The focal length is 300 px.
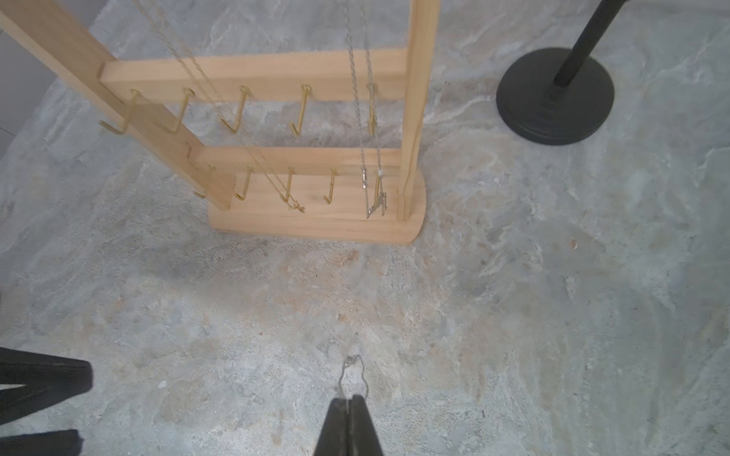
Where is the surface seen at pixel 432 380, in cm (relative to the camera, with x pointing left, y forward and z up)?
(-6.3, 28.6, -13.7)

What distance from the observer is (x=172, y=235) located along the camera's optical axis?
361 millimetres

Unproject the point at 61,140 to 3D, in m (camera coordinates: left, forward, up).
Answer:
(0.463, 0.429, 0.125)

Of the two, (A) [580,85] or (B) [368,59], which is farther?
(A) [580,85]

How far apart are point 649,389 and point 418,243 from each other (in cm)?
22.8

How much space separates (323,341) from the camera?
306 millimetres

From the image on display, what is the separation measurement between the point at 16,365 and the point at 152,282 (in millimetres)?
224

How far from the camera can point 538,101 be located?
0.35 meters

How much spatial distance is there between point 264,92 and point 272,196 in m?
0.18

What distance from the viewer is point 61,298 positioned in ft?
1.14

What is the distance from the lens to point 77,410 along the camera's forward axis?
11.97 inches

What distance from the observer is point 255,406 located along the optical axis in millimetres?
291

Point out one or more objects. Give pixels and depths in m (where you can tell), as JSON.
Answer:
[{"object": "black mic stand", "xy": [533, 109], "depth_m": 0.351}, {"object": "necklace", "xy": [350, 372]}, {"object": "free hook", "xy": [302, 109]}]

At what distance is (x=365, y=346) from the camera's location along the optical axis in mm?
301

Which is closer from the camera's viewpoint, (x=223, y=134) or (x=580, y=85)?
(x=580, y=85)

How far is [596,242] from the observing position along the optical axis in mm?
315

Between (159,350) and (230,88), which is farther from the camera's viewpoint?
(159,350)

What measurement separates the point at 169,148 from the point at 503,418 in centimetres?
37.4
